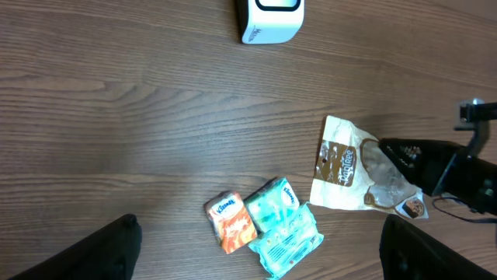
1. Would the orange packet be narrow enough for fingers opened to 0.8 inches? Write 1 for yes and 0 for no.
0
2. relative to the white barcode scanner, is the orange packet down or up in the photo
down
